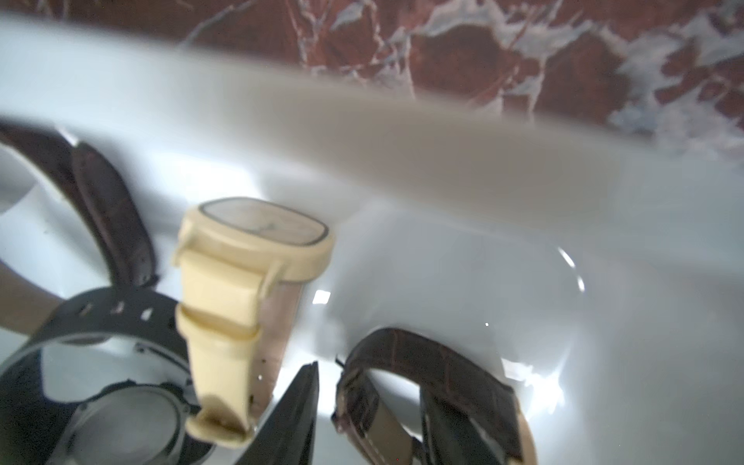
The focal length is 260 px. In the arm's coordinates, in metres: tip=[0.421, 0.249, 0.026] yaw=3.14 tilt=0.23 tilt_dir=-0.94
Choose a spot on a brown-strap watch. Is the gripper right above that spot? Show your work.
Brown-strap watch: pixel (443, 374)
Where the gripper would land: (366, 378)
Offset right in the image ≈ 0.024 m
Offset up in the image ≈ 0.015 m
Image right, in the arm's axes = (cos(yaw), sin(yaw)) = (cos(3.14), sin(3.14)) = (-1.000, 0.002)
Image up, in the arm's axes = (-sin(yaw), cos(yaw)) = (-0.002, -1.000)
Move = offset right × image right + offset up × image up = 0.024 × (-1.000, 0.002) + 0.015 × (-0.002, -1.000) = (-0.024, -0.015) m
New position = tip + move = (0.421, 0.249) + (-0.024, -0.015) = (0.397, 0.234) m
Length of the move = √((-0.024)² + (-0.015)²) = 0.028 m
Lined up (within 0.02 m)? 0.028 ≥ 0.02, so no
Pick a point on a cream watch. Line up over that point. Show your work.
Cream watch: pixel (257, 257)
Where the gripper would land: (366, 378)
Offset right in the image ≈ -0.018 m
Offset up in the image ≈ 0.055 m
Image right, in the arm's axes = (cos(yaw), sin(yaw)) = (cos(3.14), sin(3.14)) = (-1.000, 0.002)
Image up, in the arm's axes = (-sin(yaw), cos(yaw)) = (-0.002, -1.000)
Move = offset right × image right + offset up × image up = -0.018 × (-1.000, 0.002) + 0.055 × (-0.002, -1.000) = (0.018, -0.055) m
New position = tip + move = (0.421, 0.249) + (0.018, -0.055) = (0.439, 0.194) m
Length of the move = √(0.018² + (-0.055)²) = 0.058 m
Already lined up (within 0.02 m)? 0.058 ≥ 0.02, so no
